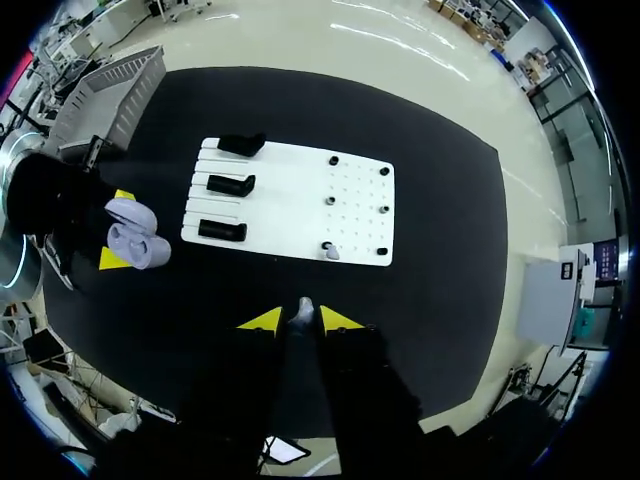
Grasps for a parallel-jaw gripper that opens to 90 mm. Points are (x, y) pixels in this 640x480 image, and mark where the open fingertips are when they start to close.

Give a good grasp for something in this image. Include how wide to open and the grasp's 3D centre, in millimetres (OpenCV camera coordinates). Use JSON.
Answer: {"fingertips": [[230, 203], [236, 173]], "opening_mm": 42, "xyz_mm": [-98, -59, 262]}

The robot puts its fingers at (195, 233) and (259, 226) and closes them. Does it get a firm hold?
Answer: Yes

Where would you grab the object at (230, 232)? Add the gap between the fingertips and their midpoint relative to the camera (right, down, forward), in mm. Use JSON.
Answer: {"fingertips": [[224, 248], [229, 216]], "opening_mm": 42, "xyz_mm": [-104, -1, 258]}

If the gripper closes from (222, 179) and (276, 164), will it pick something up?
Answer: No

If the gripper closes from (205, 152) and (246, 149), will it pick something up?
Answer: No

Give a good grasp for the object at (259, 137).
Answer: [[214, 148], [274, 151]]

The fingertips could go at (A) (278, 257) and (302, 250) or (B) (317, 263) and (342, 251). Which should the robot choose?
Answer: B

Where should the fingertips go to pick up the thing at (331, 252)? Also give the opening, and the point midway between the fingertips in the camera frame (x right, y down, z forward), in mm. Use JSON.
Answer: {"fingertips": [[316, 260], [339, 248]], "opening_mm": 35, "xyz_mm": [26, 27, 272]}

